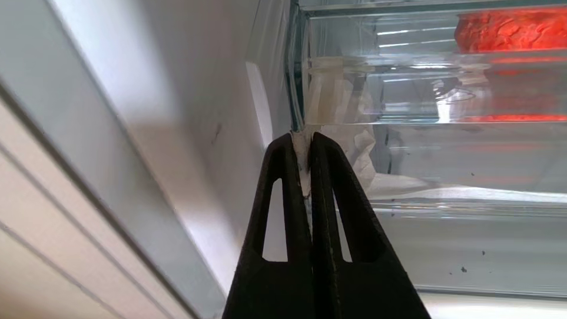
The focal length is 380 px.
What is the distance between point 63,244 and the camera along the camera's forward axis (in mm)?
225

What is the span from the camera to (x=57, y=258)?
0.805 feet

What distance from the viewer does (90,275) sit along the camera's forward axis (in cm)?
26.4

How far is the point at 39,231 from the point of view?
0.693ft

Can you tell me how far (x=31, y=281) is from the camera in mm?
287

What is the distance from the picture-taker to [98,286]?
28.2 cm

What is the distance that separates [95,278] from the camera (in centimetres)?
26.8
